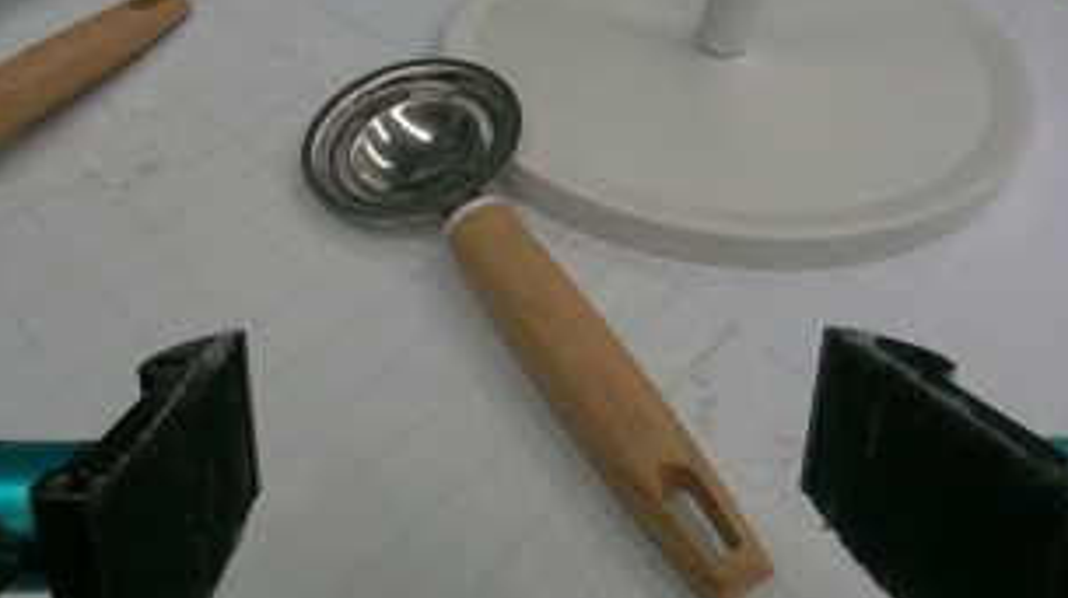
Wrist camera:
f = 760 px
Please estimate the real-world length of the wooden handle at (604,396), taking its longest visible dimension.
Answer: 4.7 inches
